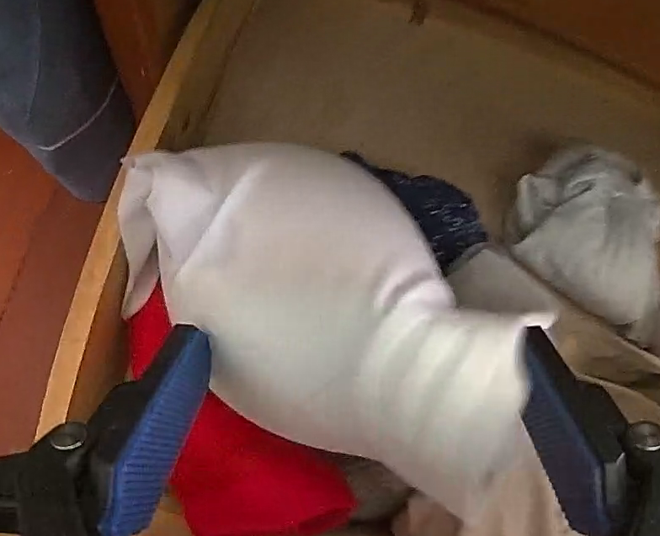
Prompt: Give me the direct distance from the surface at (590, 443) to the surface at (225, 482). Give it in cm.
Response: 11

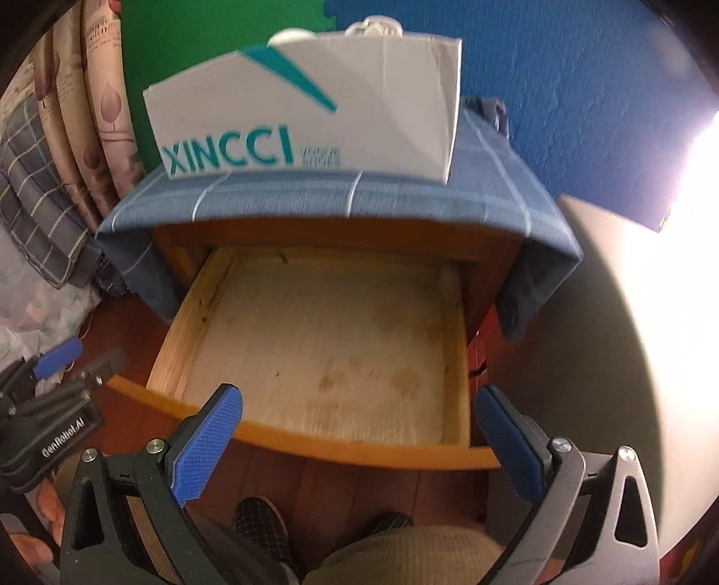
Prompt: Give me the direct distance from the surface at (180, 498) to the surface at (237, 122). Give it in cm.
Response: 25

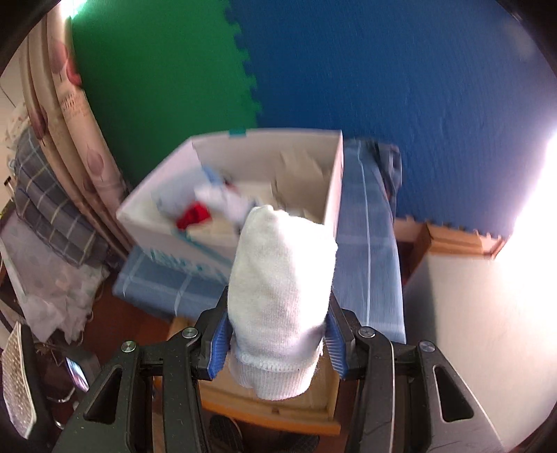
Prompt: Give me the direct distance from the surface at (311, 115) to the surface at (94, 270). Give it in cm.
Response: 119

